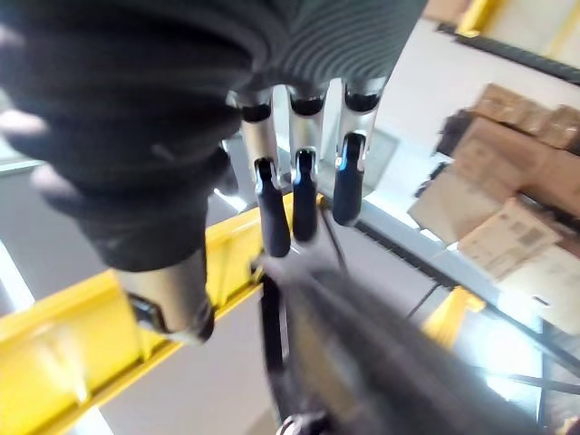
[request] Is the camera closer to the spot at (255, 164) than to the spot at (138, 253)? Return a boolean.
[reply] false
[request] What's the camera depth reading for the spot at (345, 314)? Tell me briefly.
[reply] The spot at (345, 314) is at a depth of 14.5 centimeters.
[request] does the spot at (240, 100) sit further than 20 centimeters away from the lens
Return a boolean.
[reply] false
[request] How far is the spot at (318, 416) located from the spot at (138, 253)? Tell me briefly.
[reply] Going straight from the spot at (318, 416) to the spot at (138, 253) covers 14.4 centimeters.
[request] What's the front-to-back distance from the spot at (384, 42) to the spot at (311, 209), relative to the camera? Tell me briefly.
[reply] The spot at (311, 209) is farther from the camera than the spot at (384, 42) by 6.7 centimeters.
